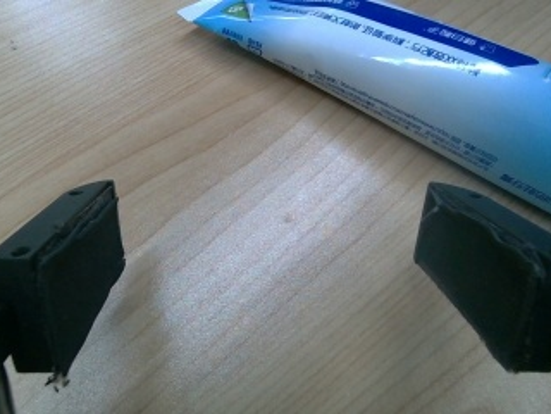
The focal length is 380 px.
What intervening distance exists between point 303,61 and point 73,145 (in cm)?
9.0

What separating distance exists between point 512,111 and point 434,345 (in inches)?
2.81

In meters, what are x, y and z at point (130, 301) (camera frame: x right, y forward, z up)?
(-0.044, 0.109, -0.028)

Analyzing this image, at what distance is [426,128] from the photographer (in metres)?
0.127

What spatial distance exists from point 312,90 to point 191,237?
0.077 m

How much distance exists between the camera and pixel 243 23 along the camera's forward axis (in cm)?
14.3

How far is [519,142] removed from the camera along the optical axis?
0.375ft

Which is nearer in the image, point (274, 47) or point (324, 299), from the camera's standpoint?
point (324, 299)

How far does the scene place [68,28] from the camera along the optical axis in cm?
15.8

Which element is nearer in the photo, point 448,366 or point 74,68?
point 448,366

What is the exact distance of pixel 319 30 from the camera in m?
0.133

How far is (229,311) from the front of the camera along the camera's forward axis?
0.360ft

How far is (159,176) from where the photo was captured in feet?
0.420

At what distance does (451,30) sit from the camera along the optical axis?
0.414 feet

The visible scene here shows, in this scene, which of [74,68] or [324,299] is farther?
[74,68]

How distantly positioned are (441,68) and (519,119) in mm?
27

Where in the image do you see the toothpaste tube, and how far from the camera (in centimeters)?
(415, 78), 12.2 centimeters

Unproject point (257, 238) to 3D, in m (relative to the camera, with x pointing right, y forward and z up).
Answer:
(-0.006, 0.121, -0.010)

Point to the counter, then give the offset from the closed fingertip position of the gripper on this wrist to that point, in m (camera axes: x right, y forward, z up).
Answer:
[54,104], offset (-0.087, 0.026, 0.042)
